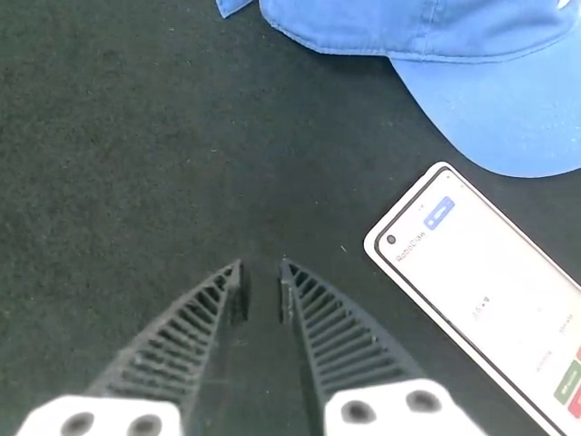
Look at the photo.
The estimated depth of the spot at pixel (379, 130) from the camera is 23 cm.
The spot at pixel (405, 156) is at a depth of 23 cm.
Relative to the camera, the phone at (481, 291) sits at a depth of 21 cm.
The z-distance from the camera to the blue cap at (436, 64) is 23 cm.
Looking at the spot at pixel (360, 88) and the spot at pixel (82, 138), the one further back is the spot at pixel (360, 88).
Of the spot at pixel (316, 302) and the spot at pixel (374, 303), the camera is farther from the spot at pixel (374, 303).
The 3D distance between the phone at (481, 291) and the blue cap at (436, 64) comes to 13 cm.
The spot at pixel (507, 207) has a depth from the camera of 23 cm.
